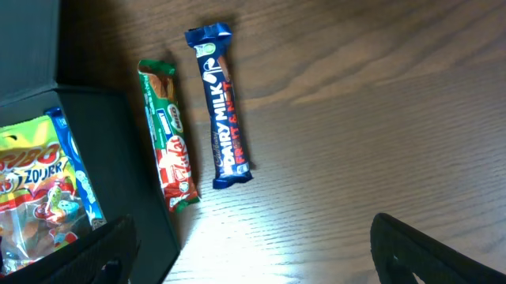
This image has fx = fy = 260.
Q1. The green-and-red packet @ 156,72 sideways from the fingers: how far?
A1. Left: 8.3 cm

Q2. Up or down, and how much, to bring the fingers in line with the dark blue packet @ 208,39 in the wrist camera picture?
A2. Up: 6.0 cm

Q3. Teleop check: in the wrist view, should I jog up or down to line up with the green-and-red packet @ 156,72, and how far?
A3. Up: 3.3 cm

